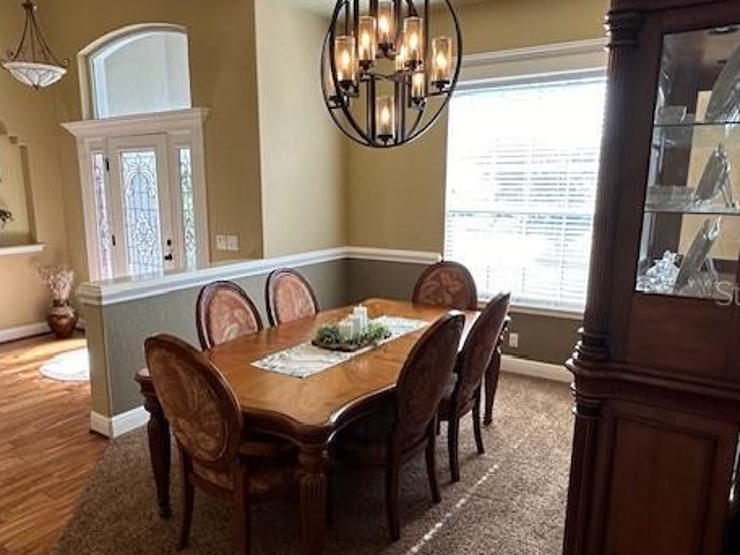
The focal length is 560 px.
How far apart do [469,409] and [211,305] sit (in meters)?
1.50

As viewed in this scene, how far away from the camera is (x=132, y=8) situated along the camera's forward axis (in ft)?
15.6

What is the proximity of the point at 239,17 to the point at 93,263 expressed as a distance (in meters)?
2.95

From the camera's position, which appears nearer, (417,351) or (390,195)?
(417,351)

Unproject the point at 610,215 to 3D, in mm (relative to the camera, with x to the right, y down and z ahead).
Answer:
(728, -188, 1719)

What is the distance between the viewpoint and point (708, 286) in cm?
167

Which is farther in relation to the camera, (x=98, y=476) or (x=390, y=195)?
(x=390, y=195)

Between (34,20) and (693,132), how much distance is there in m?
5.92

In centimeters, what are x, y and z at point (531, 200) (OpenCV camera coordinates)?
(124, -59, 434)

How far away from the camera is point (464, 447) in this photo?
3.32 metres

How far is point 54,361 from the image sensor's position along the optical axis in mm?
4936

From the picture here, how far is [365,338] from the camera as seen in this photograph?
2.83 m

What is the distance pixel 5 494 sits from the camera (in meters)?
2.79

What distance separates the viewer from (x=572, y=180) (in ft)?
13.6

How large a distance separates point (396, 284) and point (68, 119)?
368 cm

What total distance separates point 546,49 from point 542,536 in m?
3.25

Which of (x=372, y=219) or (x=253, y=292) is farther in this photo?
(x=372, y=219)

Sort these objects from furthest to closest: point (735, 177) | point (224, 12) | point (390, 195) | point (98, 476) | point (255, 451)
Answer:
point (390, 195)
point (224, 12)
point (98, 476)
point (255, 451)
point (735, 177)

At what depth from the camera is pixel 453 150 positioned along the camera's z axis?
4.63 m

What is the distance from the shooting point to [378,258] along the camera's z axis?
5.10 meters

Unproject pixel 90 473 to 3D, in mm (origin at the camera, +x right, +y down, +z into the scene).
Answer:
(-1555, 1086, 2998)

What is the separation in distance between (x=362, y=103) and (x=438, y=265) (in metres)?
1.92

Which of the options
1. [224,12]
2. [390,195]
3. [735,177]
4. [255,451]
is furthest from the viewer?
[390,195]
